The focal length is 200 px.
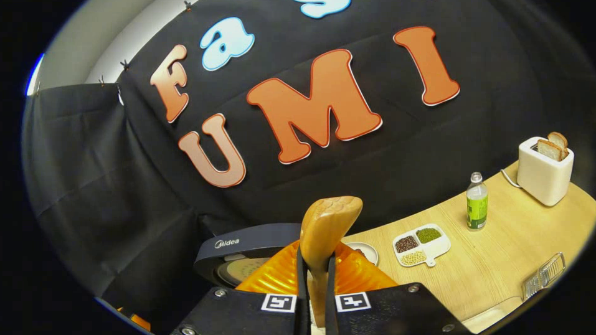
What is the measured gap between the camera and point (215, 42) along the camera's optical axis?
567 millimetres

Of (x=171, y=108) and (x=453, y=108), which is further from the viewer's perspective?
(x=171, y=108)

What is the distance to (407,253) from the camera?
18.83 inches

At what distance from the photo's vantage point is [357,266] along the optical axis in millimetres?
95

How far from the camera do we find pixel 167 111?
720mm

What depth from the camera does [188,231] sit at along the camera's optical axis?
845 mm

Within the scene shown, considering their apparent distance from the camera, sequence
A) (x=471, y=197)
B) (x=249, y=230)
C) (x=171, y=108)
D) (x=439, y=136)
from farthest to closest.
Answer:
(x=171, y=108)
(x=439, y=136)
(x=471, y=197)
(x=249, y=230)

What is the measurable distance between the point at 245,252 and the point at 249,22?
0.77m

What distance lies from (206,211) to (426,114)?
3.595ft

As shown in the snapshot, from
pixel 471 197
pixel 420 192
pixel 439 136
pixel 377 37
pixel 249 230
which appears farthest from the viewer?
pixel 420 192

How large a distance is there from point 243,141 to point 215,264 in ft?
1.82

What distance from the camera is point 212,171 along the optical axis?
80.1 centimetres

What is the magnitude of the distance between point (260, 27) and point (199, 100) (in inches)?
15.17

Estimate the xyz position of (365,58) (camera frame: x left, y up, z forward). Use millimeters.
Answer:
(-205, 379, 497)

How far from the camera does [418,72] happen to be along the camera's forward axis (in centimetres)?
47.8

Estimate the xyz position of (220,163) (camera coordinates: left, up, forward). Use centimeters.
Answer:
(31.5, 1.4, 76.7)

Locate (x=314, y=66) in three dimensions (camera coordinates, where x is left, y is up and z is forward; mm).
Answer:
(-47, 350, 538)

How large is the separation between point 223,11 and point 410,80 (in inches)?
30.51

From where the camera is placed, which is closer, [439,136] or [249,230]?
[249,230]

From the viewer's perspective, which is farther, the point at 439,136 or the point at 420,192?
the point at 420,192

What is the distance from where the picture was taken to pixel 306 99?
58.5 centimetres

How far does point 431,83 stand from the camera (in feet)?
1.57

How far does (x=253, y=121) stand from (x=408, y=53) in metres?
0.58
